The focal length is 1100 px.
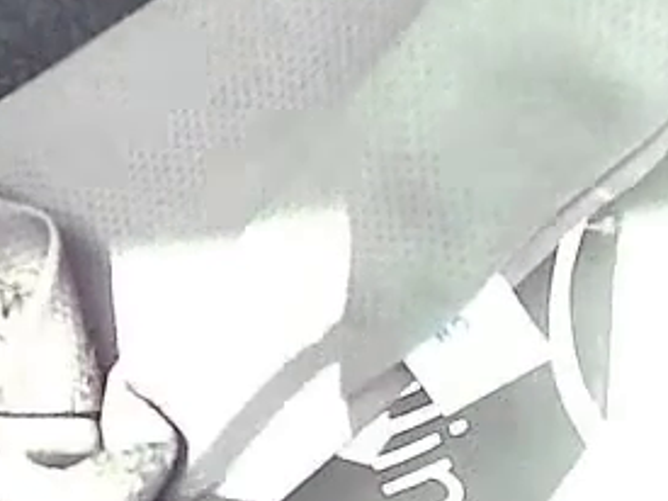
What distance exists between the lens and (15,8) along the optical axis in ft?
0.498

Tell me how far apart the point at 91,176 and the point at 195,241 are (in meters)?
0.016

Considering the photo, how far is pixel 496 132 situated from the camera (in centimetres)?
14.9

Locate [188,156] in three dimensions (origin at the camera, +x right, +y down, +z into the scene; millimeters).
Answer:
(-19, -12, 147)

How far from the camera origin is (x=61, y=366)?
0.137 metres

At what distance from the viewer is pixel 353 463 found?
17.3 centimetres

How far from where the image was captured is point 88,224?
0.145 m

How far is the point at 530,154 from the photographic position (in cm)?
15.1

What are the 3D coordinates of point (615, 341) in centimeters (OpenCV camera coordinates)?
(4.4, 1.5, 18.1)

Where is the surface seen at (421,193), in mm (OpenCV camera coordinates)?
(11, -7, 148)

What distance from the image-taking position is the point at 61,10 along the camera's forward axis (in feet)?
0.502

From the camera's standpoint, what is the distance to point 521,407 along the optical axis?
178 millimetres

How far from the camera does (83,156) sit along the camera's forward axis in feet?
0.477
